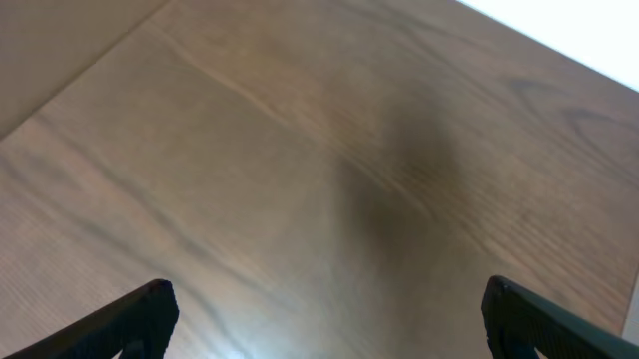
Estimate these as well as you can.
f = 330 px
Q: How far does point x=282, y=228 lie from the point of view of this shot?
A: By my estimate, point x=282, y=228 is 39.6 centimetres from the camera.
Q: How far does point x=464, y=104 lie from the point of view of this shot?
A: By my estimate, point x=464, y=104 is 46.5 centimetres from the camera.
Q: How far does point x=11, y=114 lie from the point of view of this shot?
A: By my estimate, point x=11, y=114 is 43.9 centimetres from the camera.
